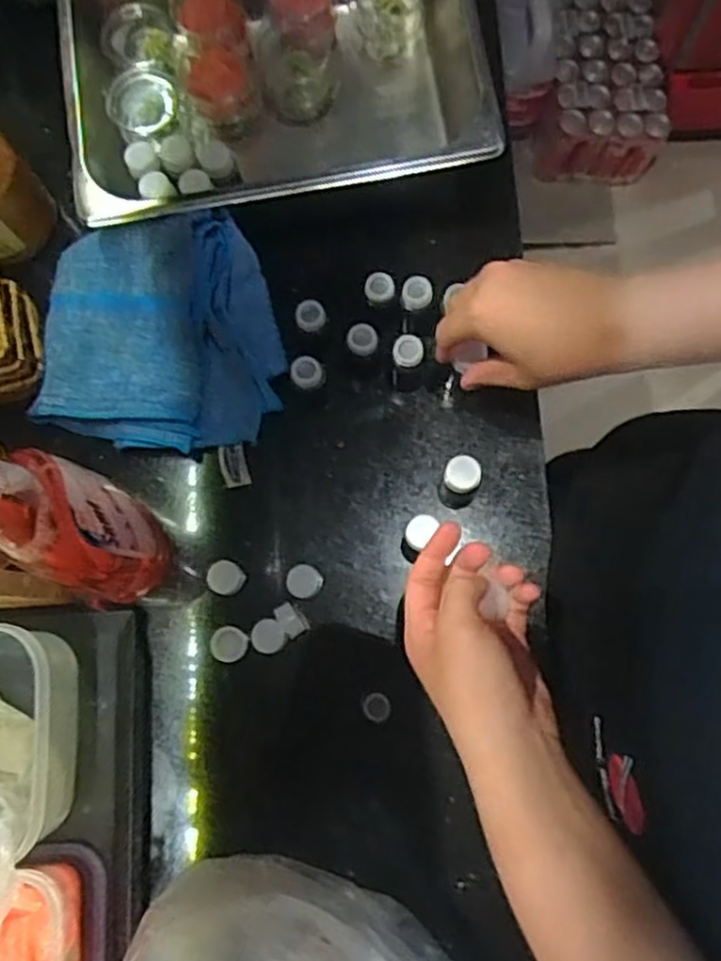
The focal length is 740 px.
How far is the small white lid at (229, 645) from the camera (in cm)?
55.5
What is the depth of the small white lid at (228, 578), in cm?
56.9
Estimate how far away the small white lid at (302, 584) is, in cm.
56.4
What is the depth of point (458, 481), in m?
0.538
